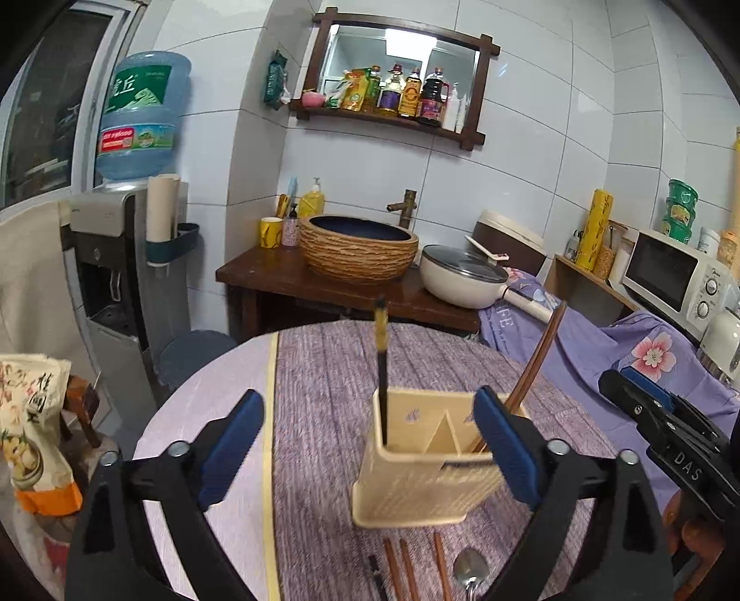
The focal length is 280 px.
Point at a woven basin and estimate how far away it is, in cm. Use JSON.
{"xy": [350, 249], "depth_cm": 73.7}
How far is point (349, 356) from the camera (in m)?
0.50
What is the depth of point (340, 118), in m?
0.94
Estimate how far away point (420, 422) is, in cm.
24.5
